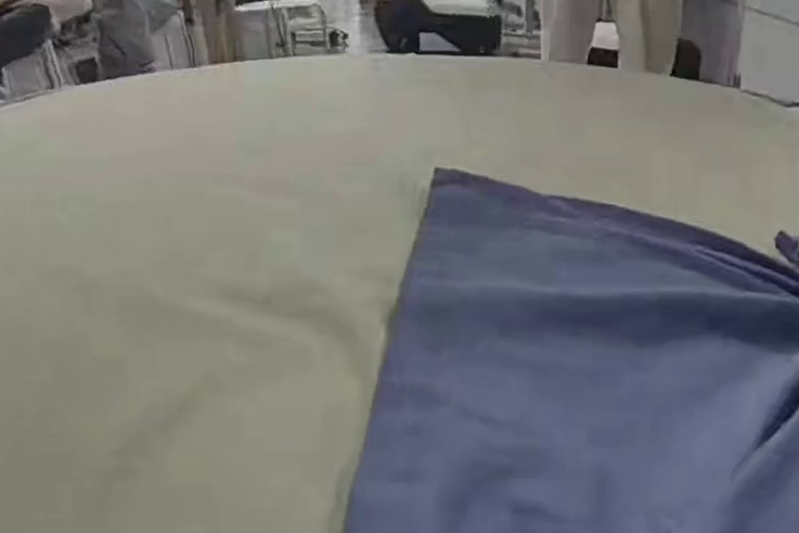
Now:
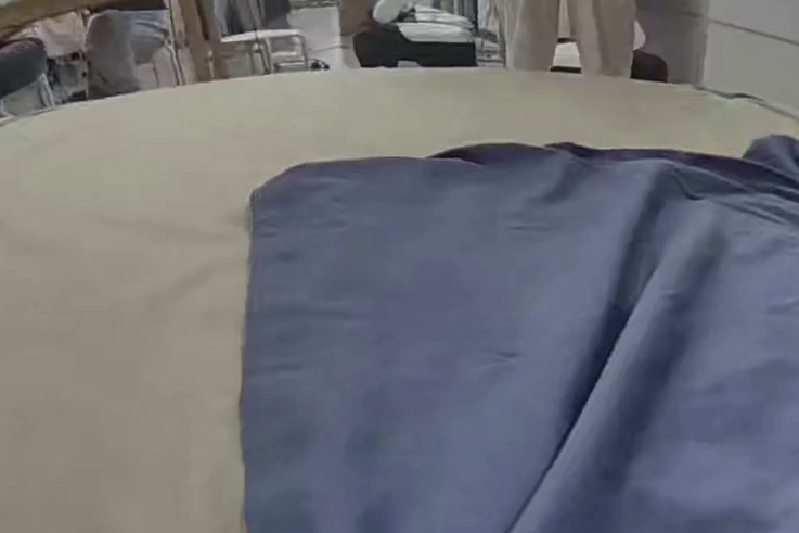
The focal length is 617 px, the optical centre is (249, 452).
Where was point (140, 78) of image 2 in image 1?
[154, 47]
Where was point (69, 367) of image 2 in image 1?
out of view
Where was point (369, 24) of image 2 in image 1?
out of view
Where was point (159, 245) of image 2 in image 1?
[138, 340]
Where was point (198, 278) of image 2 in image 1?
[184, 413]
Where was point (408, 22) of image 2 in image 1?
out of view
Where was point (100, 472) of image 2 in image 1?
out of view
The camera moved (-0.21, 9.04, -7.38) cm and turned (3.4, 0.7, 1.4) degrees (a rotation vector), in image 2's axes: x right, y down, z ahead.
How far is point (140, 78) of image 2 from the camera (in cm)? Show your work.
Match in image 1: (154, 47)
Lens distortion: too large to triangulate
Depth ~ 212.4 cm
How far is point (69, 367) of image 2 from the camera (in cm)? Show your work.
Match in image 1: out of view, so can't triangulate
Depth ~ 26.7 cm
